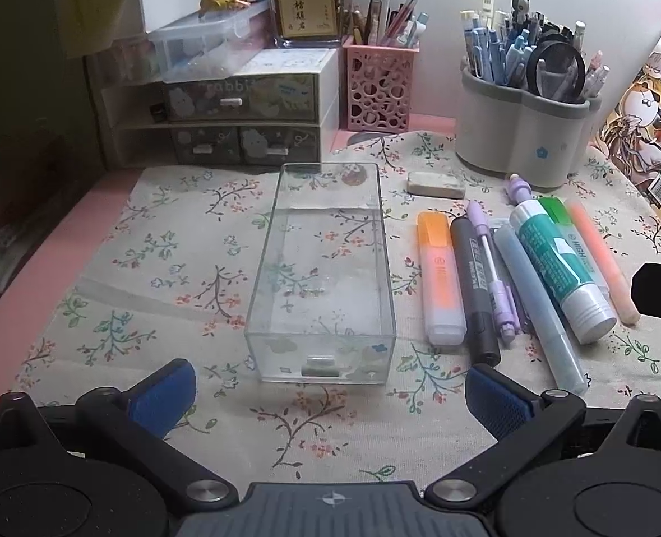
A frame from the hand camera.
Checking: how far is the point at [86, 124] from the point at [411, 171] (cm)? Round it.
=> Approximately 35 cm
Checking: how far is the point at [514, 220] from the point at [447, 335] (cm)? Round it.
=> Approximately 11 cm
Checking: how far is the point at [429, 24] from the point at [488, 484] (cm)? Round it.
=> Approximately 46 cm
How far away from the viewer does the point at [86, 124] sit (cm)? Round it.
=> Approximately 38 cm
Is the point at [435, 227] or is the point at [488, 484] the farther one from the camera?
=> The point at [435, 227]
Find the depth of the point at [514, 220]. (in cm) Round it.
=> Approximately 29 cm
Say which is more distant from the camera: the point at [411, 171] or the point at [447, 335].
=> The point at [411, 171]
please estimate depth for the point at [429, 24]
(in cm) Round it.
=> Approximately 40 cm
